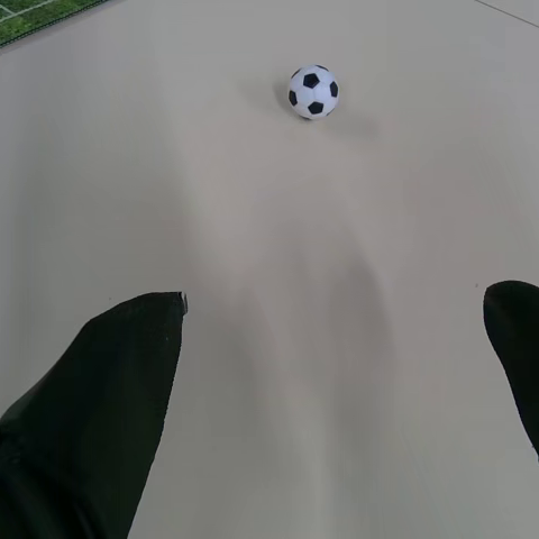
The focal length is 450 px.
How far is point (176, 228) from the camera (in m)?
0.17
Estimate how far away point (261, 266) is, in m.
0.16
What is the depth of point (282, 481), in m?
0.13
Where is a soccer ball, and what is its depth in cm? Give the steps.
Pixel: (314, 90)
Endpoints: (301, 68), (325, 116)
Apparent span = sqrt((325 - 301)^2 + (116 - 68)^2) = 54 px
Real span: about 2.1 cm
Depth = focal length * real span / apparent span = 450 * 2.1 / 54 = 17.5 cm
